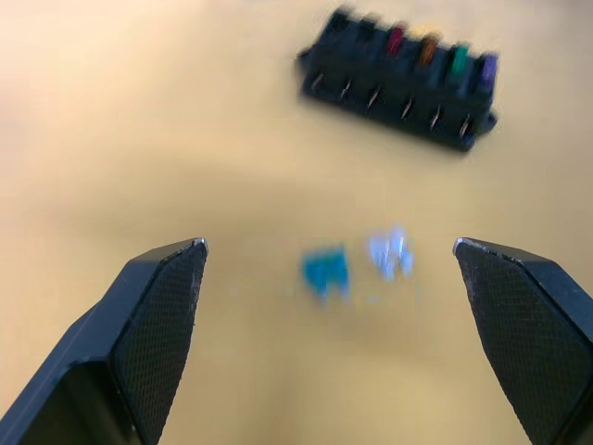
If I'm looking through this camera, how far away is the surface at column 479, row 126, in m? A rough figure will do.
~0.19 m

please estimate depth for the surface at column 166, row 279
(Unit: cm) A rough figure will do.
~7 cm

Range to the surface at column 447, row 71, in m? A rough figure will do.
~0.19 m

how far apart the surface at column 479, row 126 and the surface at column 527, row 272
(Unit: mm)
~142 mm

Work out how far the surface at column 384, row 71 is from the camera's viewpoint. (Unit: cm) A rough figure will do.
~19 cm

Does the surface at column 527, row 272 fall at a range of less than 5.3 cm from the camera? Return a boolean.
False

